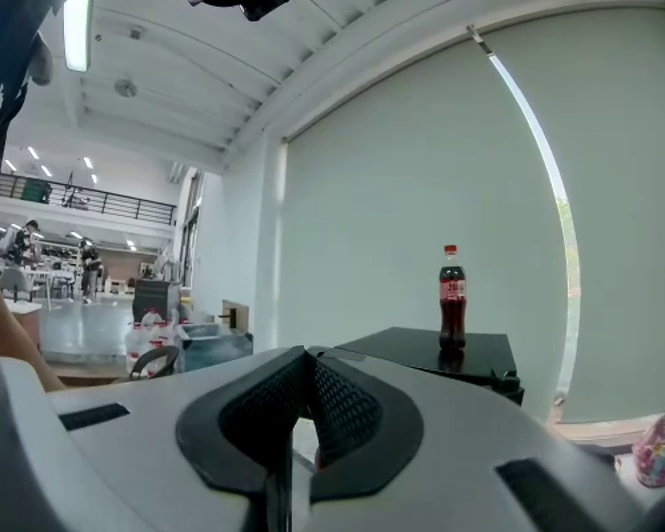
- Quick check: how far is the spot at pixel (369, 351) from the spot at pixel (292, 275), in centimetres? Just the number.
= 110
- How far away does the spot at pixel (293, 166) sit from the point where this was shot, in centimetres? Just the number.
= 158
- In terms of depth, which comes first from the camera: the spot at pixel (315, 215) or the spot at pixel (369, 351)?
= spot at pixel (369, 351)
